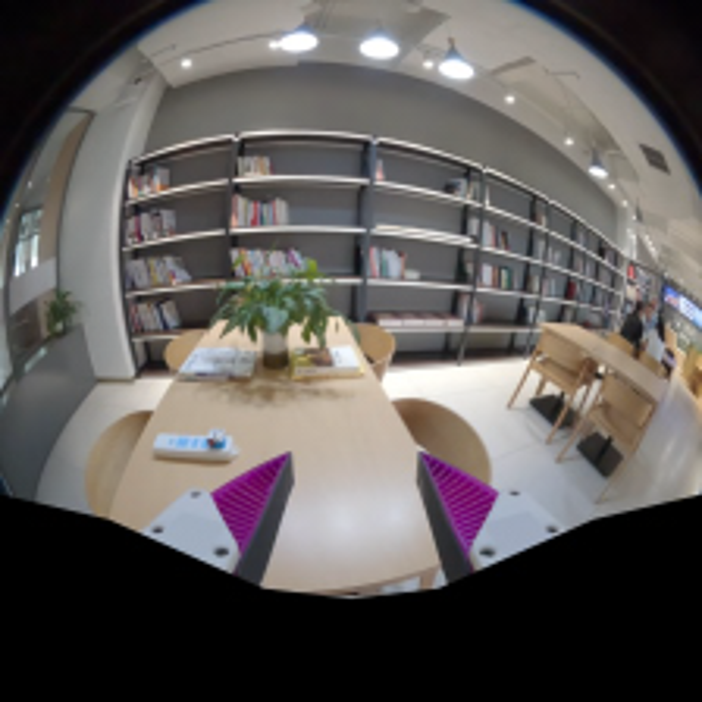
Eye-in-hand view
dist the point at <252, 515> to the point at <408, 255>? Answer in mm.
2553 millimeters

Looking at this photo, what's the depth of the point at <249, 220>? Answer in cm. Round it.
187 centimeters

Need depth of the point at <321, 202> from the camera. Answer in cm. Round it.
206 centimeters

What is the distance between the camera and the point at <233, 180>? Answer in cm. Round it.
161 centimeters

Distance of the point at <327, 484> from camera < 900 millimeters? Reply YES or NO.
YES

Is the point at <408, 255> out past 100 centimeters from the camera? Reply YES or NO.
YES

